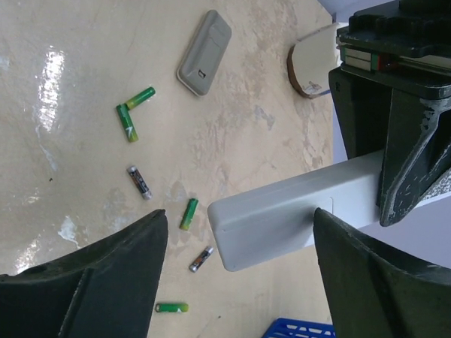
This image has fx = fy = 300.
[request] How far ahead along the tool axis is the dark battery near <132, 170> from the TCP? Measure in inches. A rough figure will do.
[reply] Close to 5 inches.
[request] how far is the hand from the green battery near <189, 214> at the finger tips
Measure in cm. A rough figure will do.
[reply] The fingertips are 25 centimeters from the green battery near <189, 214>.
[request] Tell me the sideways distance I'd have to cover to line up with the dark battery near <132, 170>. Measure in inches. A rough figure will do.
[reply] Roughly 5 inches left for the dark battery near <132, 170>.
